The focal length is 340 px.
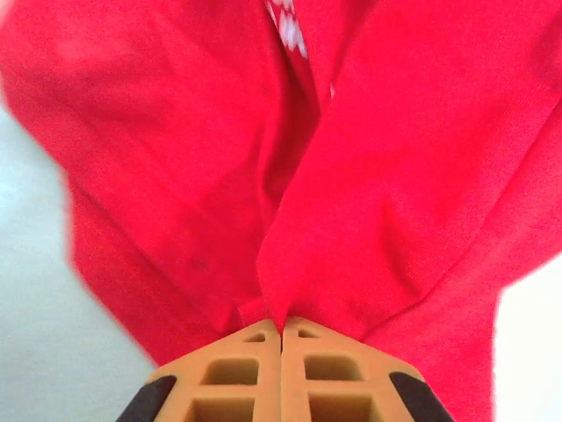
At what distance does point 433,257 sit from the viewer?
11.5 cm

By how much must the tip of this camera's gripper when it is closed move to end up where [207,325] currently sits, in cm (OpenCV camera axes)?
(-2.7, 1.0, 3.6)

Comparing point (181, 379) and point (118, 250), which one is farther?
point (118, 250)

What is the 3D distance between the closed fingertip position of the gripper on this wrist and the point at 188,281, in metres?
0.049

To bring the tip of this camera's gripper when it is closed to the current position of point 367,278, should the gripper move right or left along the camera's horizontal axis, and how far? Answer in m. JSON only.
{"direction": "right", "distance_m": 0.030}

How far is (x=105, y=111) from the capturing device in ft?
0.445

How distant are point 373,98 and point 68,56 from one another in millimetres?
119

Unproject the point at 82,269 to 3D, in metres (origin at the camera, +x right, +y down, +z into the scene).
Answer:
(-0.081, 0.025, 0.141)

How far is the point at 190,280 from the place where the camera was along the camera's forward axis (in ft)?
0.422

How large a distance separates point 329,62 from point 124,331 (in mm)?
130

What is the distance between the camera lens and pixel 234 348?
2.91 inches

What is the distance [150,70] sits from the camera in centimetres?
13.3

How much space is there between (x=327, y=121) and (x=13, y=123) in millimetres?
135

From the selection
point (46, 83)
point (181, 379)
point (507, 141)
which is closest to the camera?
point (181, 379)

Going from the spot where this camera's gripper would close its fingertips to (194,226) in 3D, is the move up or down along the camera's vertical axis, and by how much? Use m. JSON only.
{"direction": "up", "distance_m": 0.028}

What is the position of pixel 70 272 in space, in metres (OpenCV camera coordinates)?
(-0.087, 0.027, 0.143)

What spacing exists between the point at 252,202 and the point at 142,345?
7.2cm

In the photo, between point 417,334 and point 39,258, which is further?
point 39,258

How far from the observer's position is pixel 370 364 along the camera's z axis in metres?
0.067

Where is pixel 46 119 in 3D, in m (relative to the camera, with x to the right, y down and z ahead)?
(-0.095, -0.037, 0.139)

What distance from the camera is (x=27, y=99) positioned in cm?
13.9

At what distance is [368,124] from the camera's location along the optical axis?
11.6 centimetres

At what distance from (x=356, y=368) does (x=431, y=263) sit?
61mm

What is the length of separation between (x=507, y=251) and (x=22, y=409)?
7.77 inches

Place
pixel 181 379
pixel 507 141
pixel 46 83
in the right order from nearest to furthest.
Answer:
pixel 181 379
pixel 507 141
pixel 46 83

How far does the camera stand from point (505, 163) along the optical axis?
0.116 metres
